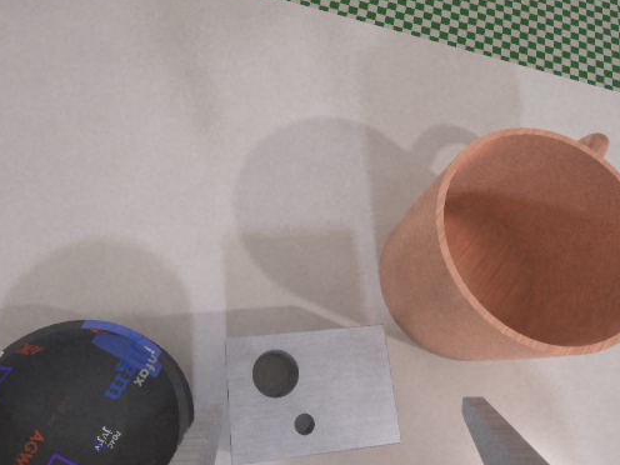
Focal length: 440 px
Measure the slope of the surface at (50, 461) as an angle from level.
0°
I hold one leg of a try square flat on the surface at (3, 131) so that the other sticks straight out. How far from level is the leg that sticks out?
90°
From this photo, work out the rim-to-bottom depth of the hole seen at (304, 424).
1.4 centimetres
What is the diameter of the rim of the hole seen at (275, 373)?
2.0 centimetres
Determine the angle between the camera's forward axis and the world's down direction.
22°
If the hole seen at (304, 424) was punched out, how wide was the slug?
0.9 centimetres
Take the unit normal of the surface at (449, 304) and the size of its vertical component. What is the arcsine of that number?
1°
